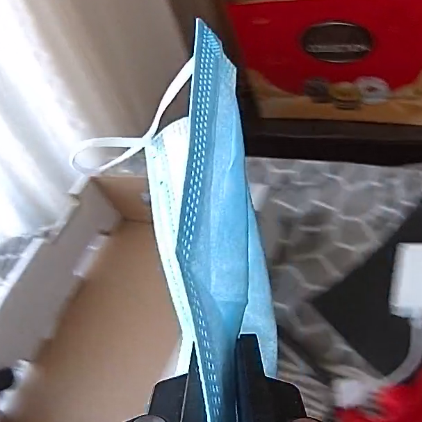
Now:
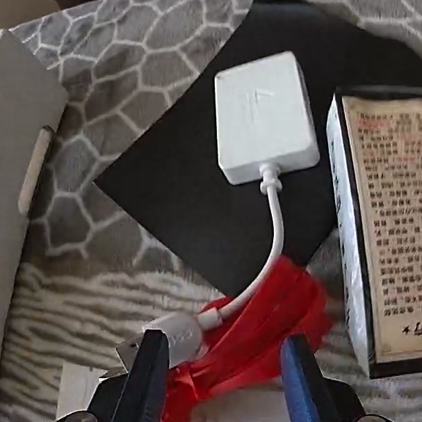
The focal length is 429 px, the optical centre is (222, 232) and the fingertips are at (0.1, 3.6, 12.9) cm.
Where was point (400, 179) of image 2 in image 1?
out of view
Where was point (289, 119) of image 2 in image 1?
out of view
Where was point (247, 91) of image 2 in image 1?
[414, 263]
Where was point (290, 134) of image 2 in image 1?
out of view
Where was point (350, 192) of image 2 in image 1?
out of view
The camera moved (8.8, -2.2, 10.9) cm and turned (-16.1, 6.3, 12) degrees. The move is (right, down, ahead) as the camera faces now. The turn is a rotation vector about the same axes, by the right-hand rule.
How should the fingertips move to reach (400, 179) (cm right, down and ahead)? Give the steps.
Same point in image 1: out of view, so can't triangulate
Estimated depth ~ 13.4 cm
Right of the camera ~ 5.9 cm
Down from the camera ~ -1.8 cm
From the fingertips = (right, down, depth) - fingertips = (5.9, -1.8, 13.4) - (0.1, 3.6, 12.9) = (5.8, -5.4, 0.5) cm
Between the fingers? no
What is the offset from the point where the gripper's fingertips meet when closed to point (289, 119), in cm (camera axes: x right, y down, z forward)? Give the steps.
Same point in image 1: out of view, so can't triangulate
Estimated depth ~ 16.6 cm
Right of the camera ~ 2.7 cm
Down from the camera ~ -4.5 cm
From the fingertips = (right, down, depth) - fingertips = (2.7, -4.5, 16.6) - (0.1, 3.6, 12.9) = (2.6, -8.1, 3.7) cm
Between the fingers? no
